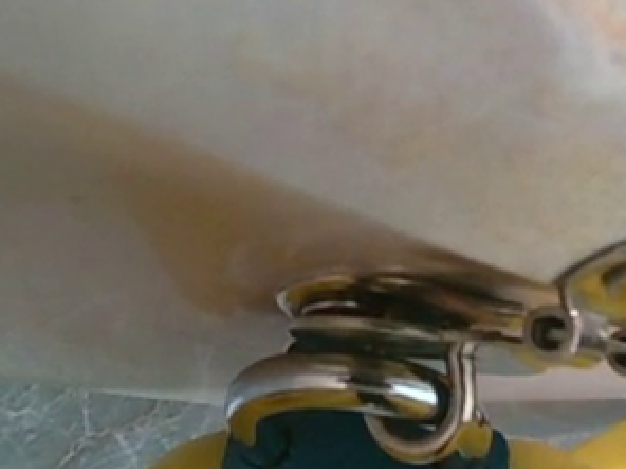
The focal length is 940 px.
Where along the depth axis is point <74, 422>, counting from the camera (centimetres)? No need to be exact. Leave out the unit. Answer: 18
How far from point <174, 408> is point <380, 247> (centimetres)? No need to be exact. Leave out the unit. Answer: 13
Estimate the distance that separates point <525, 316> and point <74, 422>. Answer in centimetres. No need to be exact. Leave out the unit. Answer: 12
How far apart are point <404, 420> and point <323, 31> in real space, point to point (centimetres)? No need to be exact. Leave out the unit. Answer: 4
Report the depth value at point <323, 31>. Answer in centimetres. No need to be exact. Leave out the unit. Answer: 5
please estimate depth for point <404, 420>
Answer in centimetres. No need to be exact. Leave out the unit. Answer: 8
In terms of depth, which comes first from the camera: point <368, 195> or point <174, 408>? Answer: point <368, 195>
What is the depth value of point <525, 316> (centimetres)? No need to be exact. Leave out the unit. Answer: 8
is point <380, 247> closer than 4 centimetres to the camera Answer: nope
